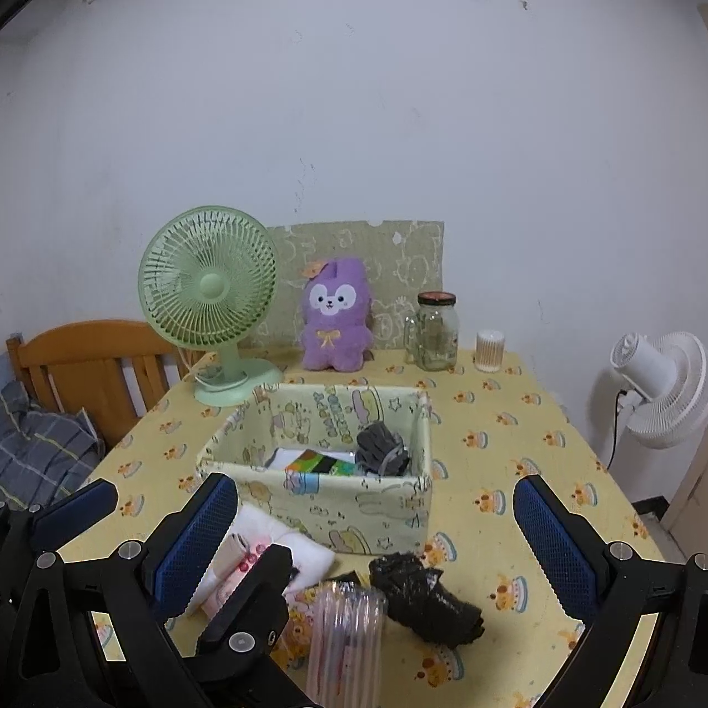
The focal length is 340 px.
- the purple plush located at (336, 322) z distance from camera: 62.1 centimetres.
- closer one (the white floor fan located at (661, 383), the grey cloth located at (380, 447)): The grey cloth.
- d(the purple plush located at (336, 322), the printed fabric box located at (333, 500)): 42.3 centimetres.
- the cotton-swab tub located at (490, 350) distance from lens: 62.0 centimetres.
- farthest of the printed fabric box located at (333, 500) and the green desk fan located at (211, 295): The green desk fan.
